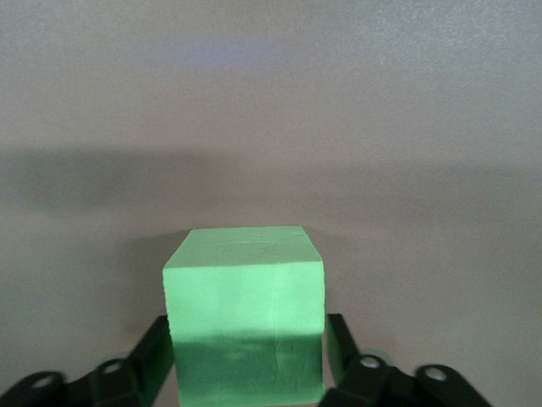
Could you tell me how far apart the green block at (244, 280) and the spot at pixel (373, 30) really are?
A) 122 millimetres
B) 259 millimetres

A

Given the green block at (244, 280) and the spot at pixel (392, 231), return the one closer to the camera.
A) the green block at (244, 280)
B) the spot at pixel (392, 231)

A

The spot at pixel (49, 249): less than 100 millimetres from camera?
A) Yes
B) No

B

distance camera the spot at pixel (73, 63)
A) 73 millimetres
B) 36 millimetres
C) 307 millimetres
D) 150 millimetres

D

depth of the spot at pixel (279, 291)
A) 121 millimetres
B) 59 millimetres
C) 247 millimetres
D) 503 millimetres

A

